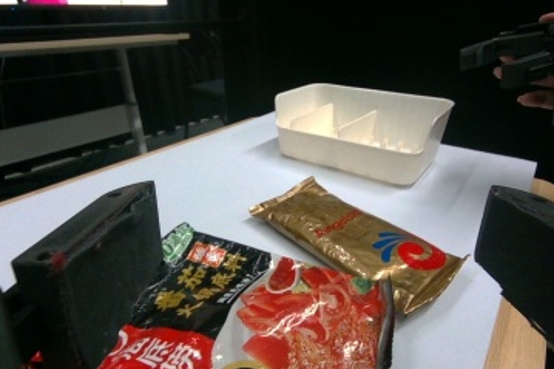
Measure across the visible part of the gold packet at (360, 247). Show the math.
Actual size ≈ 19.5 cm
Opposite edges: (269, 199), (443, 290)
Size in pixels = √((443 − 269)² + (290 − 199)²) = 196 px
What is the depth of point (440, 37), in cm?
100.4
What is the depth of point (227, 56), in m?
1.627
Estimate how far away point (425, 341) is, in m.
0.237
